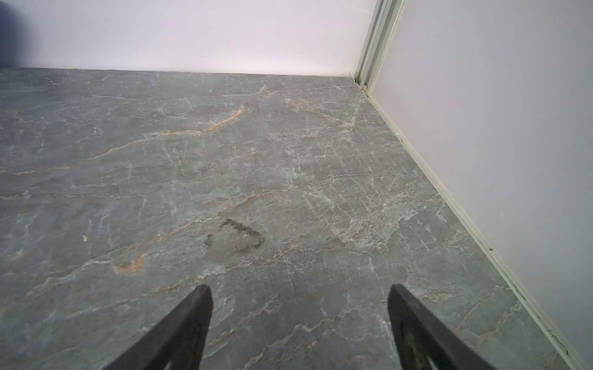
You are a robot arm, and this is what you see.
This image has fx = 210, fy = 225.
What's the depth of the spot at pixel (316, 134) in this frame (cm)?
28.3

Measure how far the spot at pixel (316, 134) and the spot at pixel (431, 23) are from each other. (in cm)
22.3

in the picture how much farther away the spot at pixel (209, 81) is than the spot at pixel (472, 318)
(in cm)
17.4

